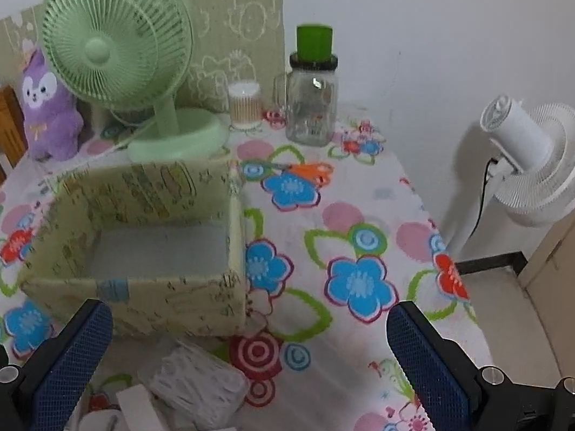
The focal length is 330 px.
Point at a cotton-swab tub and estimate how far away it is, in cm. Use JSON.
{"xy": [244, 104], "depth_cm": 54.0}
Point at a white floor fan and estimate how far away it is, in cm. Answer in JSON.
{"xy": [532, 163], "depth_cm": 49.1}
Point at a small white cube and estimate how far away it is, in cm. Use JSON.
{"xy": [141, 415], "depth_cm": 21.6}
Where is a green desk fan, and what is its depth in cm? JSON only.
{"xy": [121, 55], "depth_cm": 33.7}
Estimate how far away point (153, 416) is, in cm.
21.6
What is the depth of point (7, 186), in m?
0.516
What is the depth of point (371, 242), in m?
0.376
